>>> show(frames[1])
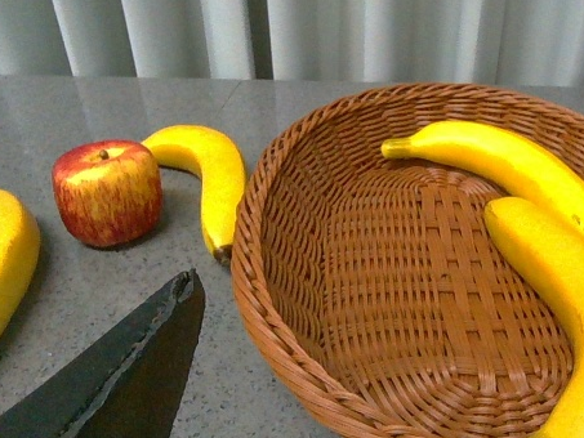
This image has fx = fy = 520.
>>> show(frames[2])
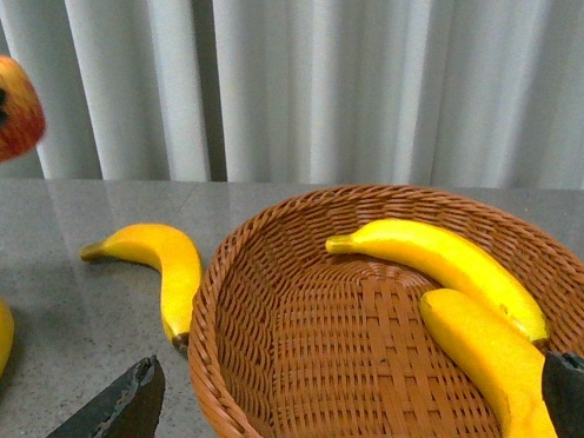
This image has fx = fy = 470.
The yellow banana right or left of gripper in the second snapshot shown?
Right.
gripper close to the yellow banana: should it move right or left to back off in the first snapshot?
Left.
